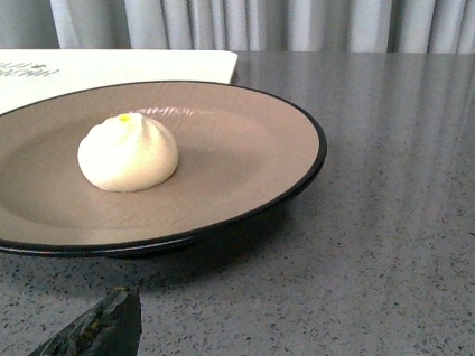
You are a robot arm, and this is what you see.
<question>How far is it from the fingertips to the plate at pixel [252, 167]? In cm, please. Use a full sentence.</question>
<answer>The separation between the fingertips and the plate at pixel [252, 167] measures 19 centimetres.</answer>
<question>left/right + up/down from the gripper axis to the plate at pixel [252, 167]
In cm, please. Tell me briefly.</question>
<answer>Move 2 centimetres to the left and 6 centimetres down.</answer>
